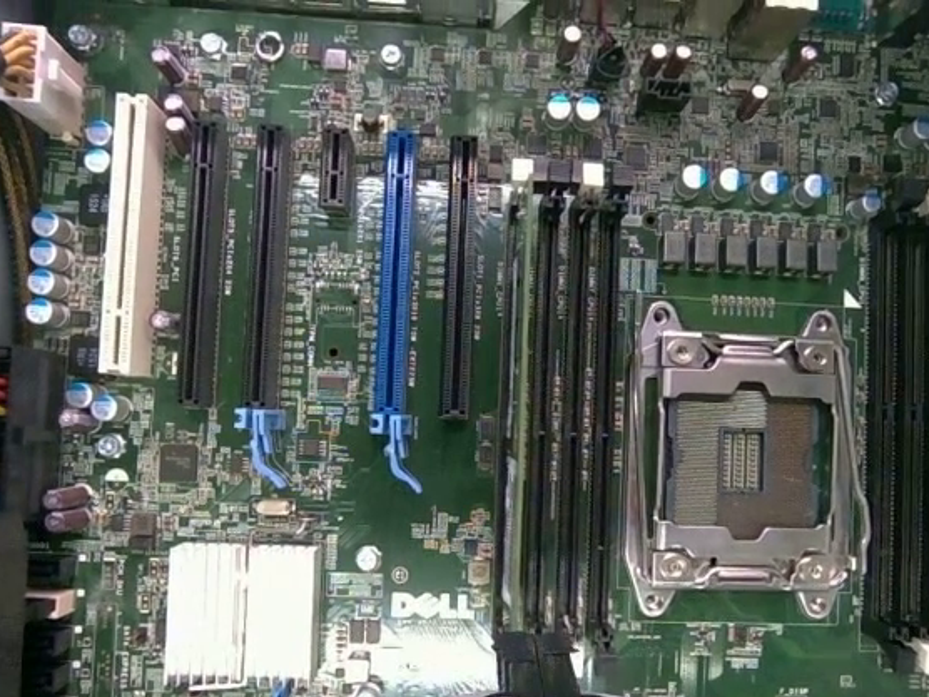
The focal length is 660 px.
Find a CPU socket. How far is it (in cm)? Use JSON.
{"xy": [754, 505], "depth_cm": 21.8}
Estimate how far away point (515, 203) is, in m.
0.211
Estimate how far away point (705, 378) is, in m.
0.213
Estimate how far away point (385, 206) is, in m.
0.213
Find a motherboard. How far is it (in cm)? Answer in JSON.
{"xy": [533, 318], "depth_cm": 21.8}
